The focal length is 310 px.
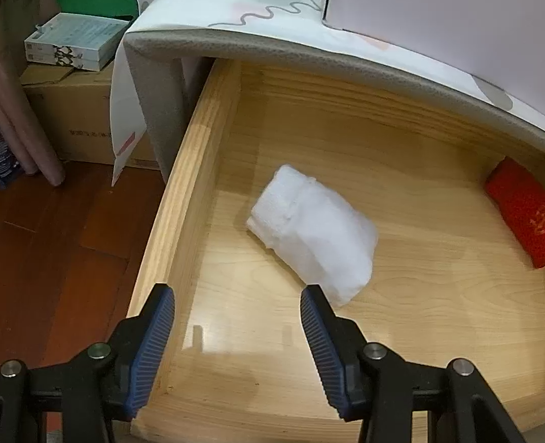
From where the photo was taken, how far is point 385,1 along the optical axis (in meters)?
0.12

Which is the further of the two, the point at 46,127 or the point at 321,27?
the point at 46,127

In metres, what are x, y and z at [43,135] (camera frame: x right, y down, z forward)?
(-0.400, -0.150, 0.426)

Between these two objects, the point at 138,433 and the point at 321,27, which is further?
the point at 321,27

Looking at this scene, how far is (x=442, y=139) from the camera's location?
0.30 meters

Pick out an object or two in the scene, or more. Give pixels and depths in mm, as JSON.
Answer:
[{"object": "cabinet stand cardboard boxes", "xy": [74, 111], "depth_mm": 439}, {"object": "wooden floor", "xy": [29, 263], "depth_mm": 479}, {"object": "folded white garment", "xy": [313, 235], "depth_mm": 194}, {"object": "pale wooden drawer", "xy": [186, 182], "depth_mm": 163}]

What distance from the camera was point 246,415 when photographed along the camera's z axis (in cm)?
15.9

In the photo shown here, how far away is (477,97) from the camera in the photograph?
5.11 inches

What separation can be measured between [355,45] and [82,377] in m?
0.17

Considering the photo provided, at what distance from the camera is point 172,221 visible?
15.2 centimetres

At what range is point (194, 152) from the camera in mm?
171

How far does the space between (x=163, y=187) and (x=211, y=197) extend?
39.6 cm

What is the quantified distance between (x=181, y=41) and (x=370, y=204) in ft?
0.63

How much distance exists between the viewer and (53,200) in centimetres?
54.1

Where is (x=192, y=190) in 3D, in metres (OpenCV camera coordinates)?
(-0.043, -0.017, 0.165)

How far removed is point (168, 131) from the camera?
0.20 m

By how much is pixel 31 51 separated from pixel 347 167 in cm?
56.9
